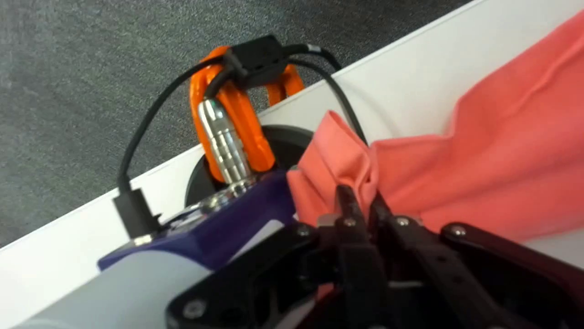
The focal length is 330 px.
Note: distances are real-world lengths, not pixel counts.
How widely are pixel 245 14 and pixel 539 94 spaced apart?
998 millimetres

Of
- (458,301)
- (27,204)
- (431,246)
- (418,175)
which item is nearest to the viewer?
(458,301)

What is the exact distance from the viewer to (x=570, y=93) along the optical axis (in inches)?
6.38

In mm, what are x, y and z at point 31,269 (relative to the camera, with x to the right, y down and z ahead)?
(-320, 129, 410)

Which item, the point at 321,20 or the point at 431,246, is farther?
the point at 321,20

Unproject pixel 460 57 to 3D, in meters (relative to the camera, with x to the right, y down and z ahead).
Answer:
(0.093, -0.060, 0.188)

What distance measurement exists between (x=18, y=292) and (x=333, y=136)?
491 mm

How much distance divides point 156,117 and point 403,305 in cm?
127.7

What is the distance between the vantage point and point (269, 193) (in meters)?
0.197

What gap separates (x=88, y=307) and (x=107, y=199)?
25.0 centimetres

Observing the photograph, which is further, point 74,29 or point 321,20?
point 74,29

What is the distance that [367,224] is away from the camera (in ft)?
0.484

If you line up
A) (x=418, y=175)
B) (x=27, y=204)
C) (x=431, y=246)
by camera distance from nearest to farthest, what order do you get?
(x=431, y=246) < (x=418, y=175) < (x=27, y=204)

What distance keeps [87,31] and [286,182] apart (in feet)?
4.439

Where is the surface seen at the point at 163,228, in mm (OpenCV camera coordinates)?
(-65, 32, 168)

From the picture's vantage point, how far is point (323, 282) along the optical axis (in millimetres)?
126

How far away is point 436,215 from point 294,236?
101 millimetres

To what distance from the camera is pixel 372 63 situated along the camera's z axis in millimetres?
205

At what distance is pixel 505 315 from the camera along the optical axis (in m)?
0.075

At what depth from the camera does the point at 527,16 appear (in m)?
0.172

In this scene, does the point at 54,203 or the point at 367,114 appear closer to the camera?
the point at 367,114

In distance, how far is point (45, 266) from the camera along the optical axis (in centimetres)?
39.7

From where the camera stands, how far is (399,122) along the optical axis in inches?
8.21
